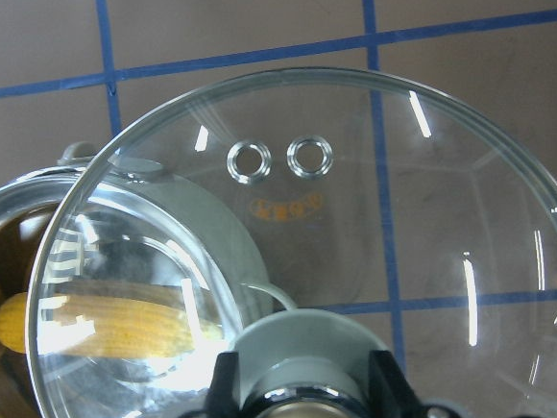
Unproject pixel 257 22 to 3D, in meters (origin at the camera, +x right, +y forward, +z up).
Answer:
(-0.019, 0.401, 0.169)

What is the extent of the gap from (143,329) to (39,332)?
59mm

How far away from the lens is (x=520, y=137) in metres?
0.388

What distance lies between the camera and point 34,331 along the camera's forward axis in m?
0.201

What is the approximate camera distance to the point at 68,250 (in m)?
0.205

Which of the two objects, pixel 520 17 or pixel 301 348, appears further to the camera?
pixel 520 17

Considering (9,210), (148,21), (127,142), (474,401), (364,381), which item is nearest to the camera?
(364,381)

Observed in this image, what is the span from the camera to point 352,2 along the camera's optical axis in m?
0.391

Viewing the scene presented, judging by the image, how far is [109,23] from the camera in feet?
1.360

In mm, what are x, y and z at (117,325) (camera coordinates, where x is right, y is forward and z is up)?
(-87, 238, -63)

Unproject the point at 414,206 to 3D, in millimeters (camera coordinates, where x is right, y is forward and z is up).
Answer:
(118, 385, 2)

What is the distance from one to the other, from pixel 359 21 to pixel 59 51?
0.932 feet

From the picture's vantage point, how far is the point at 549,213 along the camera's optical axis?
18.4 centimetres

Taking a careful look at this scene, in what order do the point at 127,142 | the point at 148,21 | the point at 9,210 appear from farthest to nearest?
the point at 148,21 → the point at 9,210 → the point at 127,142

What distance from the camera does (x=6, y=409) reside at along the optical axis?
34.1 cm

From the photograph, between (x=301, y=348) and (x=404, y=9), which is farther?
(x=404, y=9)

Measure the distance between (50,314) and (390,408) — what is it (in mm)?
158

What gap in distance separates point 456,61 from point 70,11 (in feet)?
1.175

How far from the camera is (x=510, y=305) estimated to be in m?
0.356

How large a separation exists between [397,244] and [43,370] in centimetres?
28.1

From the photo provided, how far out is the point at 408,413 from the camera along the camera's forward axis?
115mm

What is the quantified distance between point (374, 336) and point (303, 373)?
0.031 metres

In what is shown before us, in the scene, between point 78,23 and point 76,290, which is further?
point 78,23
